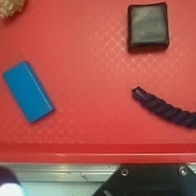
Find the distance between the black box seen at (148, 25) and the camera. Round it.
approximately 29 centimetres

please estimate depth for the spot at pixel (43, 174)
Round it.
approximately 30 centimetres

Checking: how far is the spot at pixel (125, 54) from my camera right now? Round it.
approximately 30 centimetres

